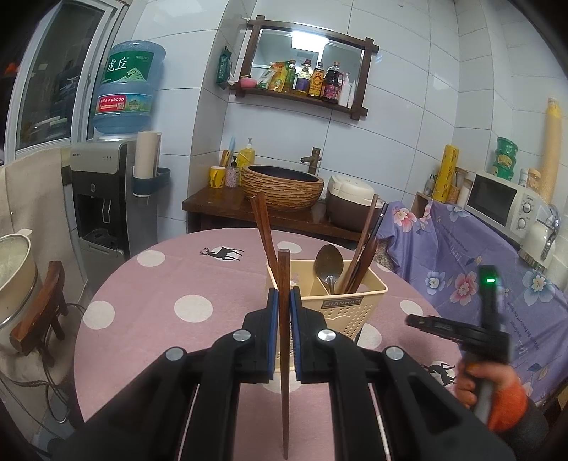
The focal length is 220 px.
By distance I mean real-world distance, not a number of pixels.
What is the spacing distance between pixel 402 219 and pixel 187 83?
1091 millimetres

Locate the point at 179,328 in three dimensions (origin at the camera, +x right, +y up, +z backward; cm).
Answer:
(-17.0, -14.6, -30.0)

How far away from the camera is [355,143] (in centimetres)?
114.1

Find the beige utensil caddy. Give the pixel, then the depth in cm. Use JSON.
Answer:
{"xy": [341, 307], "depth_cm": 22.9}

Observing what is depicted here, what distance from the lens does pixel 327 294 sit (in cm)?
25.9

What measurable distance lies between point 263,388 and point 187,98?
0.975m

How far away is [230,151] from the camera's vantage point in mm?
1115

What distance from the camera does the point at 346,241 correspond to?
36.13 inches

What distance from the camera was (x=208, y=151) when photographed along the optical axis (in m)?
0.984

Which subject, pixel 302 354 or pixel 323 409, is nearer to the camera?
pixel 302 354

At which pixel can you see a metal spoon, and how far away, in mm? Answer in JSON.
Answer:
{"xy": [329, 264], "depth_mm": 270}

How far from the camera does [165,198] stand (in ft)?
2.881

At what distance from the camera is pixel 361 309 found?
0.800 feet

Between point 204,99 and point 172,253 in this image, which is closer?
point 172,253

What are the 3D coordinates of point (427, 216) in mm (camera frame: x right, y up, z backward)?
(822, 124, -1056)

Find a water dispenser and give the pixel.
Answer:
(107,199)

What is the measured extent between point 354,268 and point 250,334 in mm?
237

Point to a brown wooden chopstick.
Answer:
(283,355)

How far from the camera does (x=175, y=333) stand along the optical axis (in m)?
0.291

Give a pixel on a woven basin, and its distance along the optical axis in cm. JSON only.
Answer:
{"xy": [282, 186], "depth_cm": 82.7}

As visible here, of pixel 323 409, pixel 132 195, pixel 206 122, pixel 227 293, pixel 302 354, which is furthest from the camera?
pixel 206 122

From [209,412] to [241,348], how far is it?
1.22 inches
